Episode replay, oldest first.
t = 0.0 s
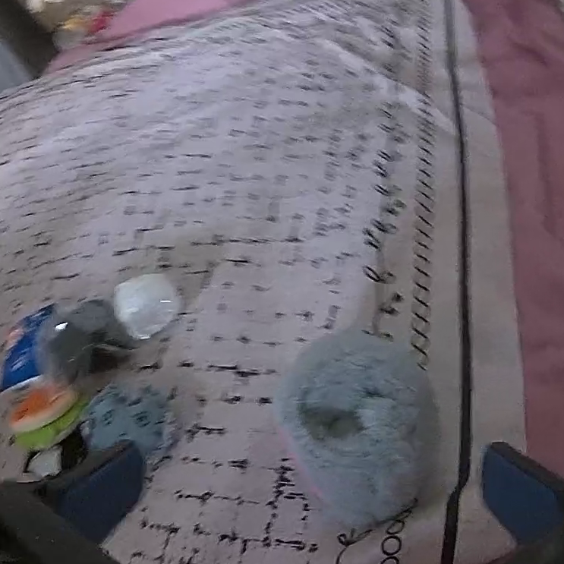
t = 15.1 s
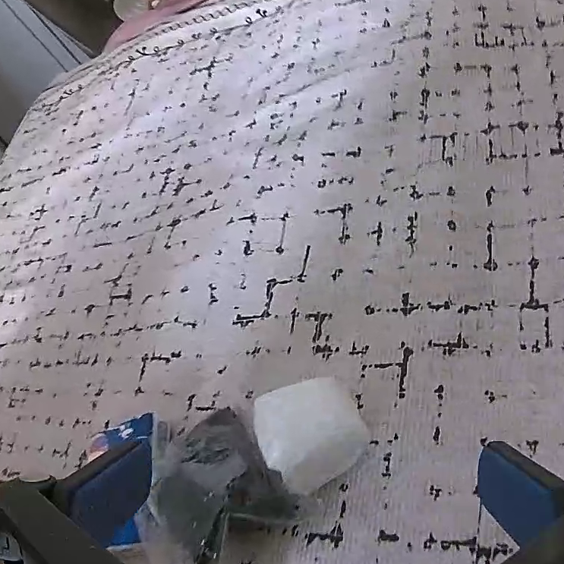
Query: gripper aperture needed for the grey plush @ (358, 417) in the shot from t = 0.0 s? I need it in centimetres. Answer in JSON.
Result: {"value_cm": 7.0}
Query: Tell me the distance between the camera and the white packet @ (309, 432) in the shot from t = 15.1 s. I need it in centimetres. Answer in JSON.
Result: {"value_cm": 22.0}
